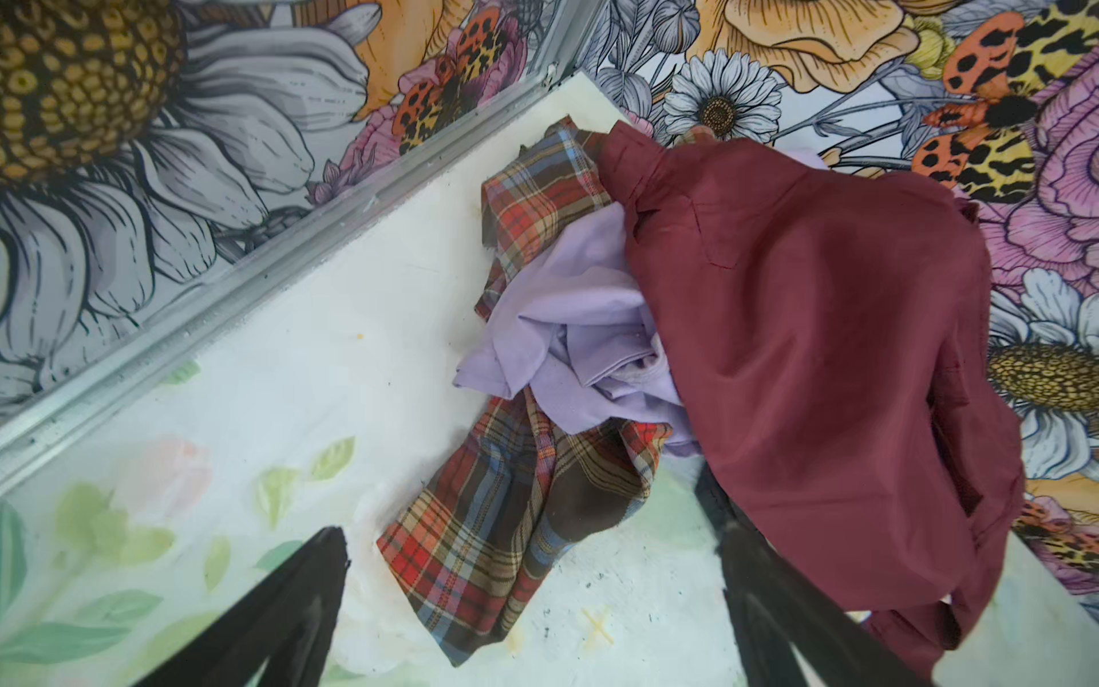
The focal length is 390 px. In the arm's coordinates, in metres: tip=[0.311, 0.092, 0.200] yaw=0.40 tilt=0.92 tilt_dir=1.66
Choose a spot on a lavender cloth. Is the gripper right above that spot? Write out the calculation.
Lavender cloth: at (570, 339)
Spot straight below the gripper: (430, 524)
Offset right in the picture ≈ 0.072 m
Offset up in the picture ≈ 0.103 m
Picture right, in the arm's axes = (cos(yaw), sin(yaw)) = (cos(0.40), sin(0.40)) = (0.921, 0.389)
Picture up, in the arm's axes = (-sin(yaw), cos(yaw)) = (-0.389, 0.921)
Move = offset right · picture right + offset up · picture up = 0.072 · (0.921, 0.389) + 0.103 · (-0.389, 0.921) = (0.026, 0.123) m
Goal = tip + move = (0.311, 0.092) + (0.026, 0.123) = (0.337, 0.215) m
Length of the move = √(0.026² + 0.123²) = 0.126 m
Lined up (within 0.02 m)? 0.126 ≥ 0.02, so no
